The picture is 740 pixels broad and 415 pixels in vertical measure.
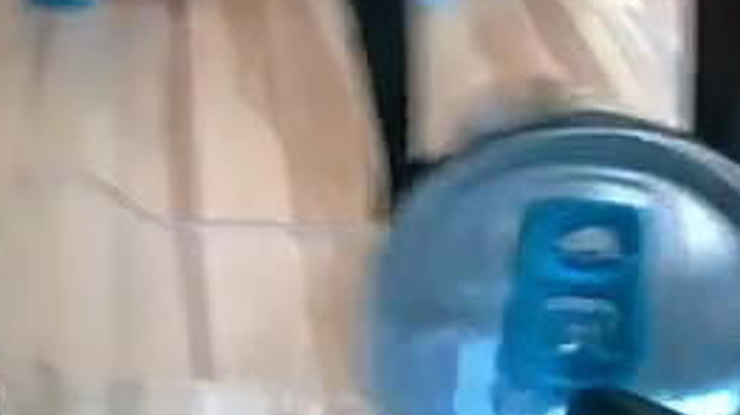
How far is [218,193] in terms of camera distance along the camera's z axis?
450 mm

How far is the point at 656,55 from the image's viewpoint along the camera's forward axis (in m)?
0.628

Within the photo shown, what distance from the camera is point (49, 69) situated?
0.493 metres

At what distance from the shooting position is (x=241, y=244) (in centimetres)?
43.0

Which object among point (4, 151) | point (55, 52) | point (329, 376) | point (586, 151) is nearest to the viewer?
point (586, 151)

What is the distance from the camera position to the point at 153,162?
458 mm

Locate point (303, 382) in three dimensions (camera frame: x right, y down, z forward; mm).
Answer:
(-28, 73, 379)

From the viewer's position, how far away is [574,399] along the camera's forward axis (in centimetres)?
11.3

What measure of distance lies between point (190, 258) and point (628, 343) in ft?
1.050

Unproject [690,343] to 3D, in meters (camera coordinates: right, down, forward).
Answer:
(0.037, 0.016, 0.116)

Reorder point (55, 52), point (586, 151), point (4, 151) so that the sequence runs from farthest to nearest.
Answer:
point (55, 52) > point (4, 151) > point (586, 151)

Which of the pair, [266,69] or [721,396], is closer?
[721,396]

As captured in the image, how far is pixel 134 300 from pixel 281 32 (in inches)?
9.15

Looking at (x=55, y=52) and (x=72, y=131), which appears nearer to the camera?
(x=72, y=131)

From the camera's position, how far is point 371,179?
482 millimetres

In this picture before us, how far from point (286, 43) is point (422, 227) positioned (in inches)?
17.92

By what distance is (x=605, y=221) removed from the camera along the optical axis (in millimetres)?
115

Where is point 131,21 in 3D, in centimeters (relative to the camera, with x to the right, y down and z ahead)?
(-14.4, -11.2, 54.3)

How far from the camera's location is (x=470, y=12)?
624 millimetres

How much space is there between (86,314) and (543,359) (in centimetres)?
30.1

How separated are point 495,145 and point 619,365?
30 mm

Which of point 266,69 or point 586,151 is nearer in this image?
point 586,151
